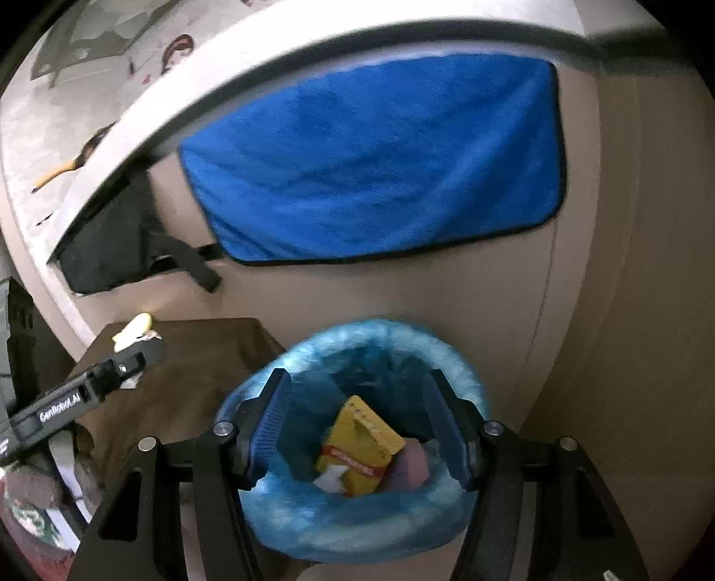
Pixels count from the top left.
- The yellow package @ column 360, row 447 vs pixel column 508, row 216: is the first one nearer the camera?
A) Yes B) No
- B)
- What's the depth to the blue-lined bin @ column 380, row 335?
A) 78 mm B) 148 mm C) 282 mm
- C)
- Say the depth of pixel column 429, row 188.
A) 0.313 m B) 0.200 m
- B)
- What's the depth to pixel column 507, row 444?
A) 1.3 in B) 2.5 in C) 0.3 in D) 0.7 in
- B)
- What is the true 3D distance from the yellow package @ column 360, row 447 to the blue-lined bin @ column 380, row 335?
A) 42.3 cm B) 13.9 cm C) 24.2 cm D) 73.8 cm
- B)
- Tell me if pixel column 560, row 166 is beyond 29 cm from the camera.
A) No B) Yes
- A)
